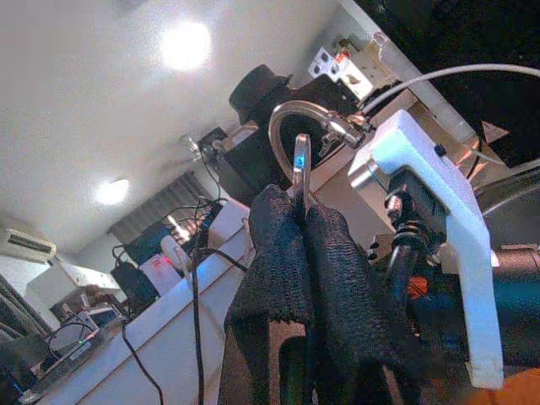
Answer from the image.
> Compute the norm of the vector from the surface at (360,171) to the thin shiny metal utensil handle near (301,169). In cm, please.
3.3 cm
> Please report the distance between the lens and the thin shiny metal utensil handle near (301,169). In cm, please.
10.7 cm
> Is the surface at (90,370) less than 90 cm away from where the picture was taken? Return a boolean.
true
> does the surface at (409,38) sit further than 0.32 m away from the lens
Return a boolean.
true
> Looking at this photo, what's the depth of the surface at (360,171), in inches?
5.1 in
